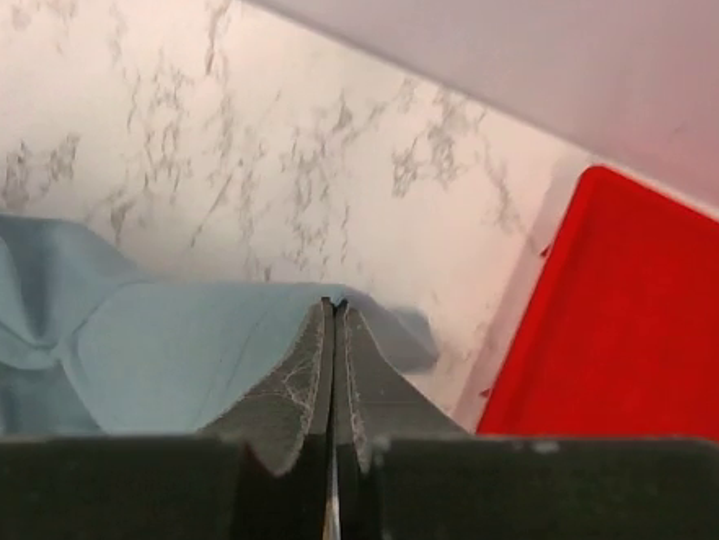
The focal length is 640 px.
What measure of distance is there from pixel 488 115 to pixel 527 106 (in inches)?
1.57

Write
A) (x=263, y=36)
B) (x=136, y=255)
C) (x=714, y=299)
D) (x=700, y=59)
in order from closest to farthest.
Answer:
1. (x=700, y=59)
2. (x=136, y=255)
3. (x=714, y=299)
4. (x=263, y=36)

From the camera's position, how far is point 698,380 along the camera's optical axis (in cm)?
58.5

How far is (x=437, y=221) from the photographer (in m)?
0.612

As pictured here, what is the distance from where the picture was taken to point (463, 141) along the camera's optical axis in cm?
64.1

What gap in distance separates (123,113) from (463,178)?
341mm

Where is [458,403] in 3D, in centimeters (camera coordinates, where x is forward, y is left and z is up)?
(56.1, -8.6, -11.5)

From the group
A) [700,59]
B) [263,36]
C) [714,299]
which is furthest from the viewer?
[263,36]

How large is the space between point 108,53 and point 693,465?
695mm

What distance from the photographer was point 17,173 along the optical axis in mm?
580

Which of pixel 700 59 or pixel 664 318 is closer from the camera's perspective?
pixel 700 59

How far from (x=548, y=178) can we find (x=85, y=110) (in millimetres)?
464

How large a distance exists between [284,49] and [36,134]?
25.9cm

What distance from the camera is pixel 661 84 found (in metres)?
0.539

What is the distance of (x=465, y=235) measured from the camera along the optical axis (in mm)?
610

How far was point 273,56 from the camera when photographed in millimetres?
648

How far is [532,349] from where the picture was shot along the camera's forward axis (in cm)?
57.2

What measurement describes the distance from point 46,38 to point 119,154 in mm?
158

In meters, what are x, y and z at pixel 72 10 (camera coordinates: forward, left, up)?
(0.640, 0.300, 0.271)

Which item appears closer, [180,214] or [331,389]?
[331,389]

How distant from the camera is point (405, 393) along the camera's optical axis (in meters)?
0.093

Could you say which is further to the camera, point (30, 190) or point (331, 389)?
point (30, 190)

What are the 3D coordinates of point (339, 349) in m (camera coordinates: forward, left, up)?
(0.114, 0.004, -0.014)
